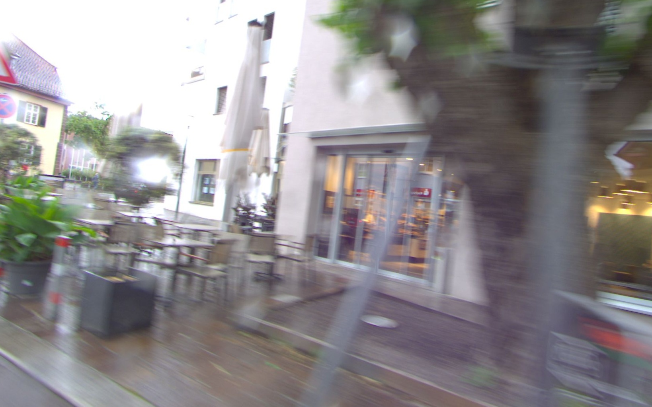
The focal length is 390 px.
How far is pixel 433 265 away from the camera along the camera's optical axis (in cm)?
769

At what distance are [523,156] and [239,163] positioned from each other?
441 cm

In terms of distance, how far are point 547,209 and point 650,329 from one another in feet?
14.8

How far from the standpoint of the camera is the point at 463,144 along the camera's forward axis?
2.30m

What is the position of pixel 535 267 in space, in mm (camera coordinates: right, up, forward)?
(1445, -427, 2654)

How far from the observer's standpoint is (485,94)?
2.17 meters

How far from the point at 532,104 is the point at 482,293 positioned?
4737 mm

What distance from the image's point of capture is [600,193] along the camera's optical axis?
8.00 ft

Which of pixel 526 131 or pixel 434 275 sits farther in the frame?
pixel 434 275

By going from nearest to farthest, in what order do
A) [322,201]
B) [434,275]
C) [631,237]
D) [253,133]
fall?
[253,133]
[434,275]
[322,201]
[631,237]

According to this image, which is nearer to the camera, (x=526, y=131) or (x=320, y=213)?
(x=526, y=131)

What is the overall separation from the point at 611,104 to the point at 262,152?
10910 millimetres

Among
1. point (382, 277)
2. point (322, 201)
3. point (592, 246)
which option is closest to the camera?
point (592, 246)

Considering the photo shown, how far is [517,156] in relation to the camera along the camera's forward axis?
2.32 meters

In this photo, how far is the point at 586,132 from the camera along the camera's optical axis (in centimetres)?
239

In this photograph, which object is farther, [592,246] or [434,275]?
[434,275]

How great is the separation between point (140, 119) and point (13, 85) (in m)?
3.82

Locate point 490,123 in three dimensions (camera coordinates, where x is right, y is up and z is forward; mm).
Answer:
(958, 445, 2245)

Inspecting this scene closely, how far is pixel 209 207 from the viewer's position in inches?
789

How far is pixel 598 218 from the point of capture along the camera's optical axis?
2865 mm

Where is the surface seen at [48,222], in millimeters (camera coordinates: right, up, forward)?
(-3162, -211, 4622)

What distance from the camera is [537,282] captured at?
2.70 m

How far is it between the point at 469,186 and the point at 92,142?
47630mm
